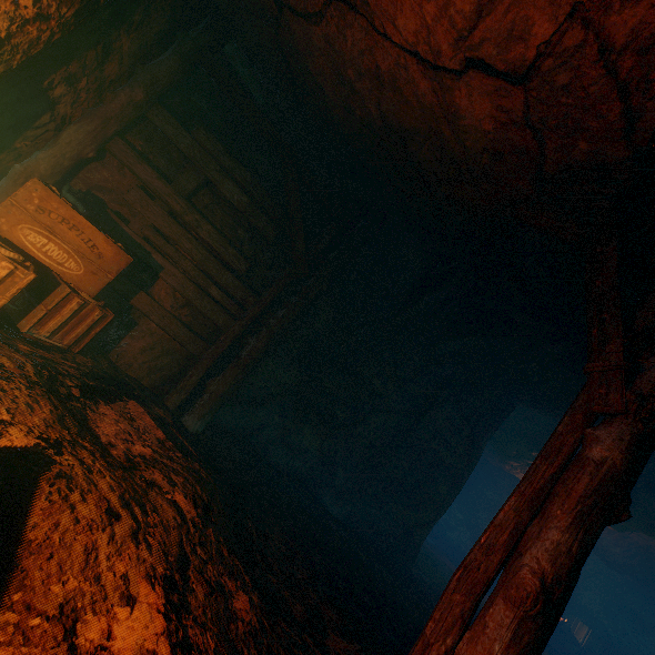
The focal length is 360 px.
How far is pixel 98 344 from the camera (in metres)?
5.12

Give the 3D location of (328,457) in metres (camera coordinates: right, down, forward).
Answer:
(0.02, 2.66, 7.28)

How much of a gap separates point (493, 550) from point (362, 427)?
4.95 meters

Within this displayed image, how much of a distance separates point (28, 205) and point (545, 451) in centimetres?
485

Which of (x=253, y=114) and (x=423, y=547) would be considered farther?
(x=423, y=547)

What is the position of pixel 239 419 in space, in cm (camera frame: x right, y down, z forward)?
(-155, 162, 634)

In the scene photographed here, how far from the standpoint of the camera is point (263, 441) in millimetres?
6809

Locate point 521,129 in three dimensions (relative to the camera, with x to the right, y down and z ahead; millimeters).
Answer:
(1779, -1815, 3196)

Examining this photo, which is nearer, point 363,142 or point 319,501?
point 363,142

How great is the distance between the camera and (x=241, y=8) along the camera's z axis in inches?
179

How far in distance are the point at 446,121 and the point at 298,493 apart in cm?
615

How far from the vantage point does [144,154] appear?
5134 millimetres

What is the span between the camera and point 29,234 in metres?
3.44

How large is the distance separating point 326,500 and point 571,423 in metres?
5.77

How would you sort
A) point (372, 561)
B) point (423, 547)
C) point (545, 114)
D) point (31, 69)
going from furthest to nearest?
1. point (423, 547)
2. point (372, 561)
3. point (31, 69)
4. point (545, 114)

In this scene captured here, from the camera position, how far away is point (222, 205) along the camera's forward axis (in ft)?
18.2

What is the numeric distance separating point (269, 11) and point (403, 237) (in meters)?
3.55

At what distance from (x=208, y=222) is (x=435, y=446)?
249 inches

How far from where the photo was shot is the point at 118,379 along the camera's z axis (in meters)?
4.51

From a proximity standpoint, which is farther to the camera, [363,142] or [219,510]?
[363,142]

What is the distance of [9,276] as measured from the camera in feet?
10.2

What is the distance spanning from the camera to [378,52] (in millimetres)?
3644

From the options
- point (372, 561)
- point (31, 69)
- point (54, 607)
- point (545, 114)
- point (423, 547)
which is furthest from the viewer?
point (423, 547)
